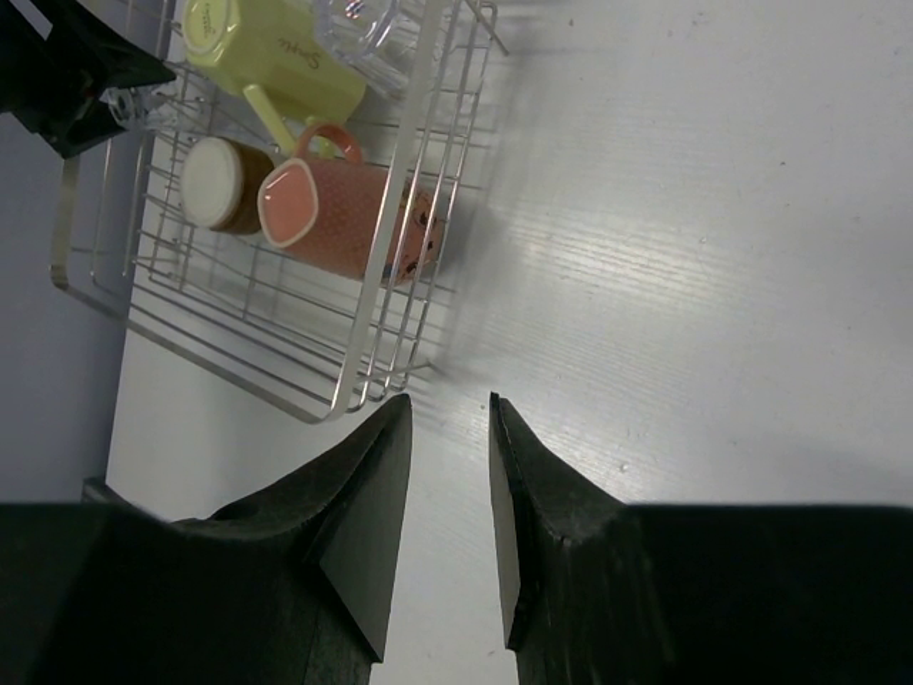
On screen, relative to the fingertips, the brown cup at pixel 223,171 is higher.
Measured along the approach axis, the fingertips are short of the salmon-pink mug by 0.182m.
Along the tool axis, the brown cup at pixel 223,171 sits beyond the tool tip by 0.257m.
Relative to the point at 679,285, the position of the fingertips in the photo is lower.
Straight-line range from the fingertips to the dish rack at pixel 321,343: 0.367m.
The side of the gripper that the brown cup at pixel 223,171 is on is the left.
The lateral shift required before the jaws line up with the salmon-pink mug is 0.081m to the left.
